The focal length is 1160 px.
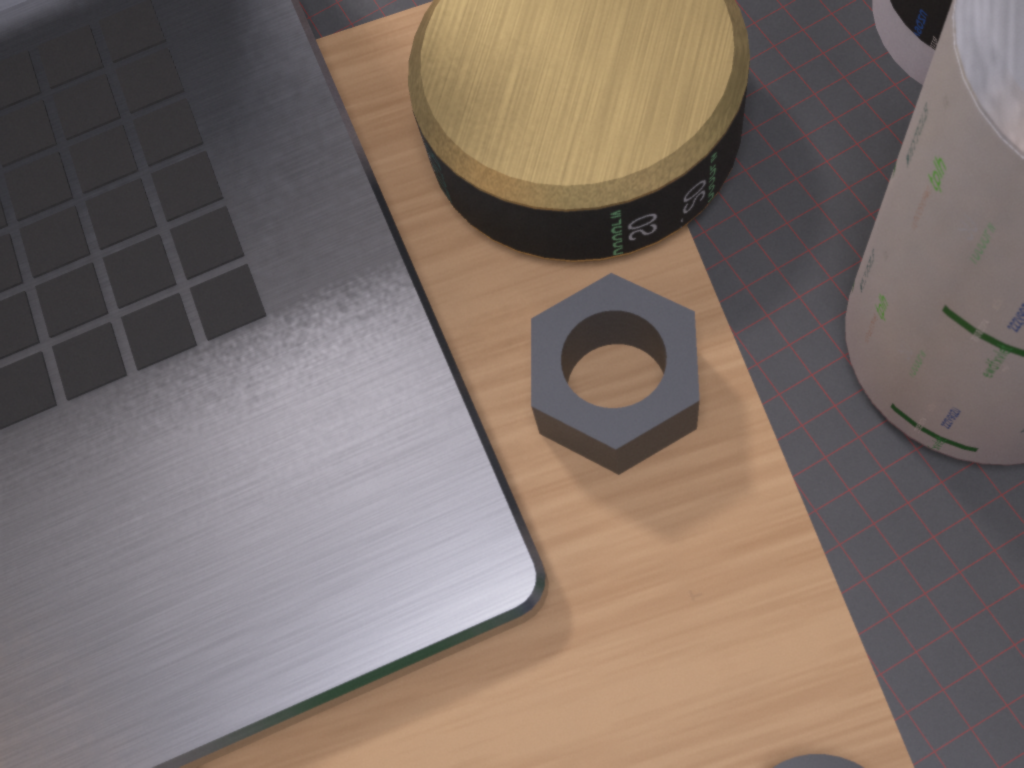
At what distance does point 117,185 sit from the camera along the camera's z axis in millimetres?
313

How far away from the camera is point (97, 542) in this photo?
0.908ft

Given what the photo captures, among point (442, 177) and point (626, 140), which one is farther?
point (442, 177)

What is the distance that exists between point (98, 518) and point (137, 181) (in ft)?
0.305

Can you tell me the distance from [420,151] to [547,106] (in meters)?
0.053

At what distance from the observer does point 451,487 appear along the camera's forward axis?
271mm

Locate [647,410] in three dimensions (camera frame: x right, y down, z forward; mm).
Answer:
(31, 6, 263)

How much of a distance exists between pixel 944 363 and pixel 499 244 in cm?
12.2

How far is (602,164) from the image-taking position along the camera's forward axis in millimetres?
271

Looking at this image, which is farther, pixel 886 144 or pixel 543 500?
pixel 886 144

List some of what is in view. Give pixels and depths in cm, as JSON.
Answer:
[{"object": "can", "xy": [580, 117], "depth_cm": 27.7}]

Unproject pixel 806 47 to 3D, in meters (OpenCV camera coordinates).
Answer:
(0.081, -0.092, 0.318)

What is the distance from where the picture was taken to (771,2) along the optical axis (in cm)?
32.5

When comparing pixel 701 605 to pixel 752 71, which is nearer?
pixel 701 605

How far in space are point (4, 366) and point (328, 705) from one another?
123mm

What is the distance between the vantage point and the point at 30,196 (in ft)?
1.031

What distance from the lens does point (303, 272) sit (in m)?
0.297

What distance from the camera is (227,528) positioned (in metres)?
0.274
